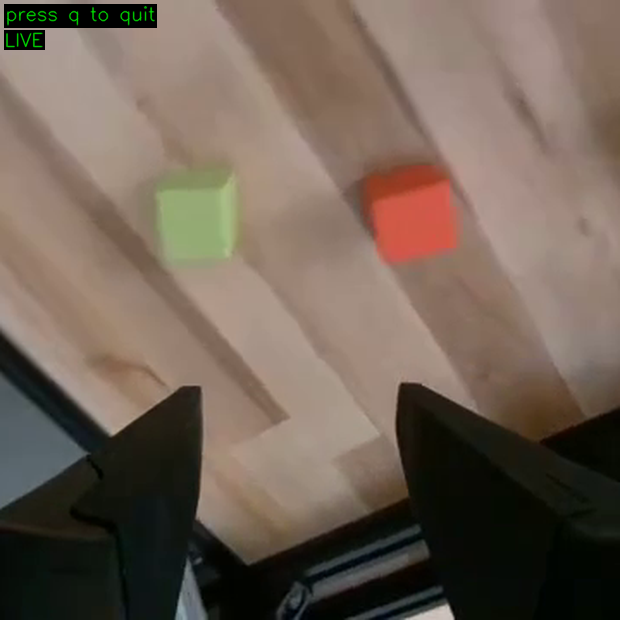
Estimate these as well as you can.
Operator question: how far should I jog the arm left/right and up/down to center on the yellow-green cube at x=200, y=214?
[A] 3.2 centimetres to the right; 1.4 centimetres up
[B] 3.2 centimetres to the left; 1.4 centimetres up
B

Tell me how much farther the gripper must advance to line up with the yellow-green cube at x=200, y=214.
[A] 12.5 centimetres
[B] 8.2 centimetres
A

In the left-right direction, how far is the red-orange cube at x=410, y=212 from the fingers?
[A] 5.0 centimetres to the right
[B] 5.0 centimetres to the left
A

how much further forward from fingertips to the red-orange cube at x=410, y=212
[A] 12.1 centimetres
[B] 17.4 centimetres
A

